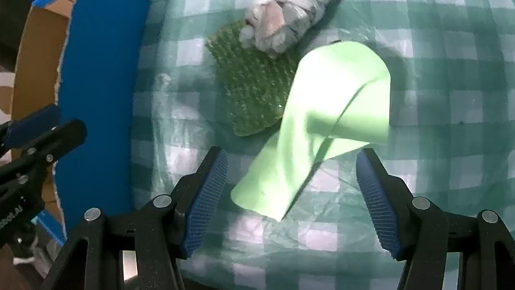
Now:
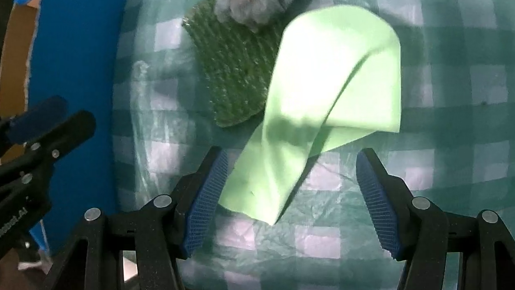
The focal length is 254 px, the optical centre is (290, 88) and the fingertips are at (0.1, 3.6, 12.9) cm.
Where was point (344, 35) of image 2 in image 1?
[346, 66]
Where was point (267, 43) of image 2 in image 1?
[282, 67]
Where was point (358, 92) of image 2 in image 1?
[356, 112]
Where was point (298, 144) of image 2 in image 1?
[306, 152]
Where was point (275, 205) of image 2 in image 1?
[284, 203]
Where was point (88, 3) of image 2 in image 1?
[113, 17]
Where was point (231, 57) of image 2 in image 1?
[250, 77]
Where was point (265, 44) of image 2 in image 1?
[280, 68]
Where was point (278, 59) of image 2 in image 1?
[293, 84]
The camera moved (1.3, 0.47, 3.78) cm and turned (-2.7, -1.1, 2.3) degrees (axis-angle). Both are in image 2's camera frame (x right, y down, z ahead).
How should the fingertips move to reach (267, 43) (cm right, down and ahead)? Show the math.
Match in image 1: (282, 67)
Lens distortion: small
With the camera's turn undone = (282, 67) rotated by (2.7, 1.1, -2.3) degrees = (286, 55)
Disparity in x = 286 − 267 = 19 px
Pixels from centre = 286 − 290 = -4 px
Depth = (focal length × move right − pixels from centre × move ahead) ÷ disparity = (254 × 1.3 − (-4) × 3.78) ÷ 19 = (330.2 − (-15.12)) ÷ 19 = 345.32 ÷ 19 = 18.2 cm
Right of the camera = (x − centre x) × depth ÷ focal length = (267 − 290) × 18.2 ÷ 254 = -1.6 cm
Down from the camera = (y − centre y) × depth ÷ focal length = (43 − 88) × 18.2 ÷ 254 = -3.2 cm
From the fingertips = (right, down, depth) − fingertips = (-1.6, -3.2, 18.2) − (0.1, 3.6, 12.9) = (-1.7, -6.8, 5.3) cm
Between the fingers? no
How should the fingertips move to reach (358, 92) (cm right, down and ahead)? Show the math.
Match in image 1: (356, 112)
Lens distortion: small
With the camera's turn undone = (356, 112) rotated by (2.7, 1.1, -2.3) degrees = (362, 97)
Disparity in y = 97 − 92 = 5 px, too small to triangulate
Depth by eye ≈ 12.3 cm
Right of the camera = (x − centre x) × depth ÷ focal length = (358 − 290) × 12.3 ÷ 254 = 3.3 cm
Down from the camera = (y − centre y) × depth ÷ focal length = (92 − 88) × 12.3 ÷ 254 = 0.2 cm
From the fingertips = (right, down, depth) − fingertips = (3.3, 0.2, 12.3) − (0.1, 3.6, 12.9) = (3.2, -3.4, -0.6) cm
Between the fingers? no
